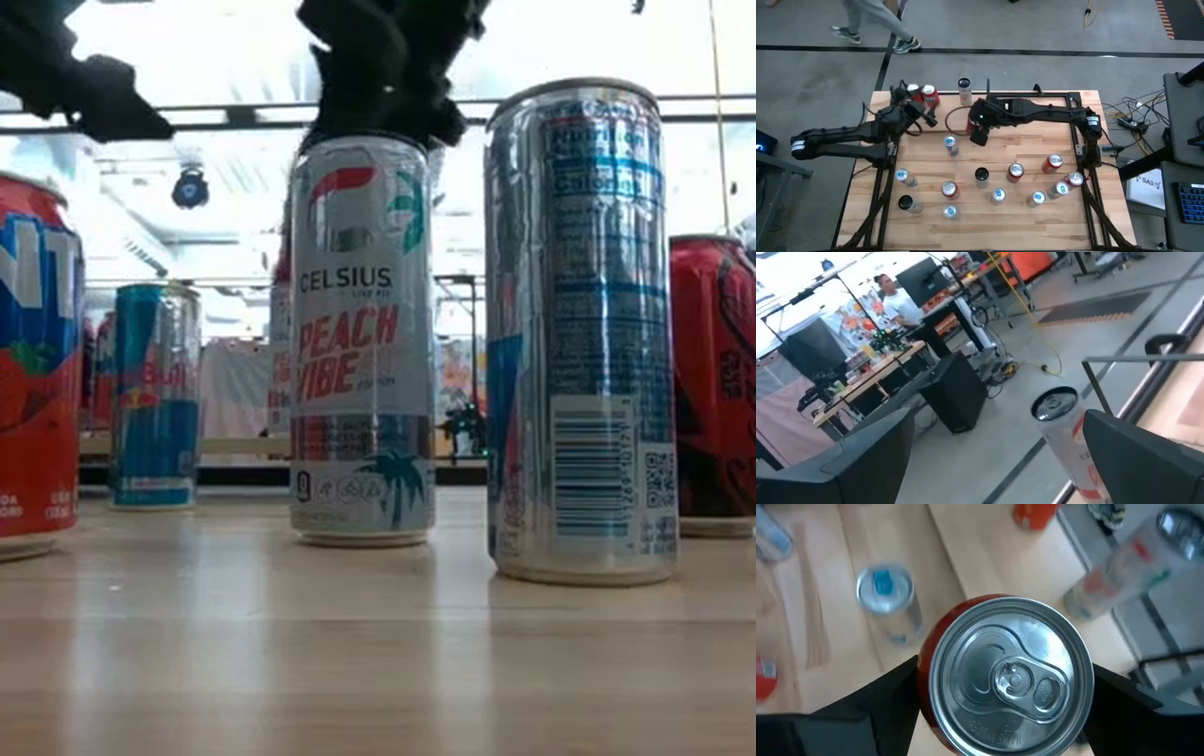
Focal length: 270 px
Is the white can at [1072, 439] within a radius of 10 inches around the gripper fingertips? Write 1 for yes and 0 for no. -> 1
